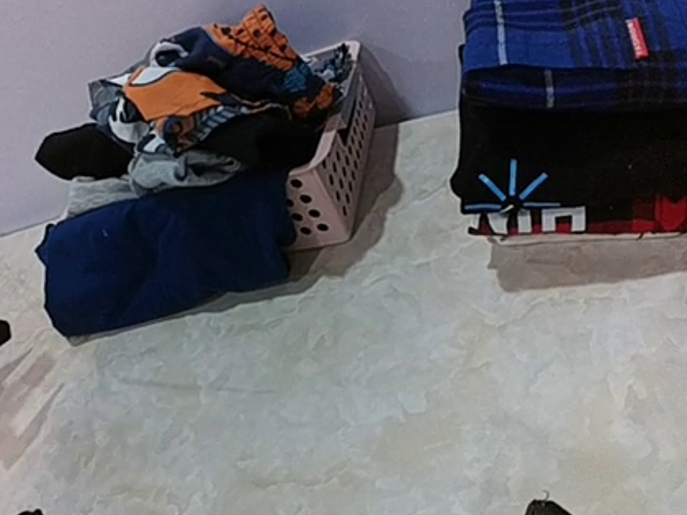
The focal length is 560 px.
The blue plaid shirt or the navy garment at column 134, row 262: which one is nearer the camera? The blue plaid shirt
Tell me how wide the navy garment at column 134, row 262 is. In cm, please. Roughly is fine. 10cm
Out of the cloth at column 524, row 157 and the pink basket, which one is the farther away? The pink basket
